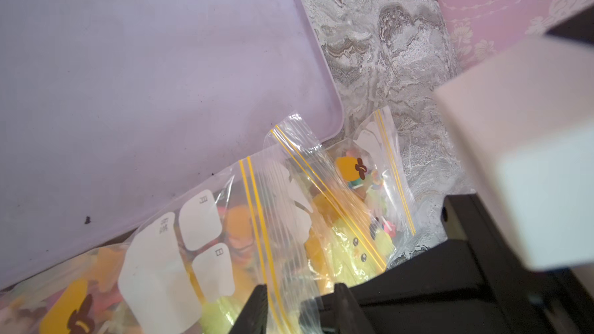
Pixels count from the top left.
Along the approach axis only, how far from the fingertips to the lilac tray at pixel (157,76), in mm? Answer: approx. 142mm
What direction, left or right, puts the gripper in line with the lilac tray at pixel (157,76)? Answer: left
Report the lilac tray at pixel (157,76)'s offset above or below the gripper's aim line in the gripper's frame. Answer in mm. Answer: up: 67mm
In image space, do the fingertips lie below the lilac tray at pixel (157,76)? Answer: yes
